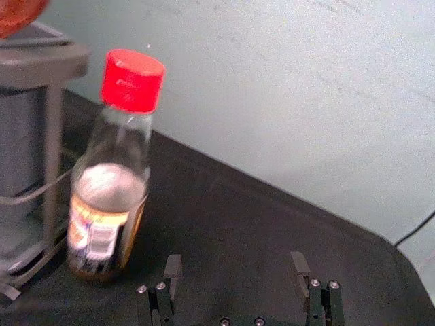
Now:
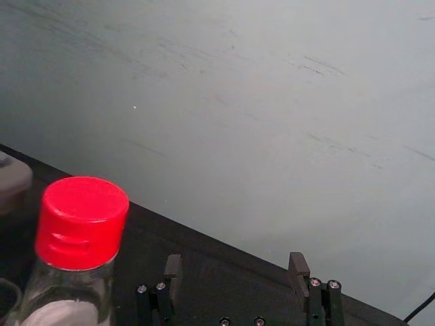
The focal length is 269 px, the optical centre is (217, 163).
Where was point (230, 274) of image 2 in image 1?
[236, 188]
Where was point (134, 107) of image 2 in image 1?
[148, 45]
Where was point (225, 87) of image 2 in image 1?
[239, 25]
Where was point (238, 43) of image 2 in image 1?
out of view
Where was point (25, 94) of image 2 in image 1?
hidden
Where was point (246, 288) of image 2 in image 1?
[249, 200]
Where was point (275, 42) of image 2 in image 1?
out of view
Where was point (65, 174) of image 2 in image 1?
[88, 101]
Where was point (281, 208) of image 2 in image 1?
[286, 149]
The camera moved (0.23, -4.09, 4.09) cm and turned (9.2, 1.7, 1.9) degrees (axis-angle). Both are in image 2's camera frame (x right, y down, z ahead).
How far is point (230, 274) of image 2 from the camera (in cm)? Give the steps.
In image 1: (236, 188)
Lens distortion: small
With the camera's turn undone = (236, 188) rotated by (-9.2, -1.7, -1.9) degrees = (230, 232)
Shift in y = 232 - 274 = -42 px
Pixels from centre = 232 - 163 = 69 px
Depth = (focal length × move down - pixels from centre × move ahead) / shift = (269 × (-4.09) - 69 × 4.09) / (-42) = (-1100.21 - 282.21) / (-42) = -1382.42 / (-42) = 32.9 cm
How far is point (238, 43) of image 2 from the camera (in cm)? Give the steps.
In image 1: out of view, so can't triangulate
Depth by eye ≈ 55.7 cm
